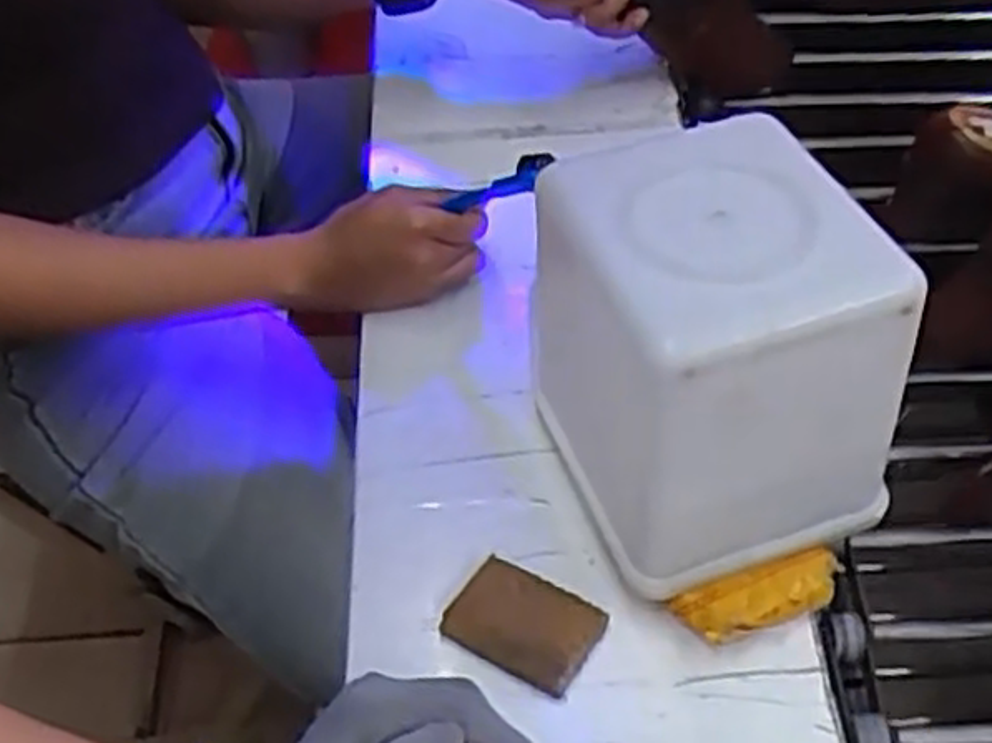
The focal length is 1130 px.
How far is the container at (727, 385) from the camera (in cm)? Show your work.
Edges: (730, 117), (727, 572)
Actual size ≈ 22.5 cm
Apparent size = √((730 − 727)² + (572 − 117)²) = 455 px
Distance from the camera = focal length × actual size ÷ apparent size = 1130 × 22.5 ÷ 455 = 55.9 cm
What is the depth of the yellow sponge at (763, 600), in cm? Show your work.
Edges: (674, 616), (837, 563)
Actual size ≈ 8.5 cm
Apparent size = √((837 − 674)² + (616 − 563)²) = 171 px
Distance from the camera = focal length × actual size ÷ apparent size = 1130 × 8.5 ÷ 171 = 56.2 cm
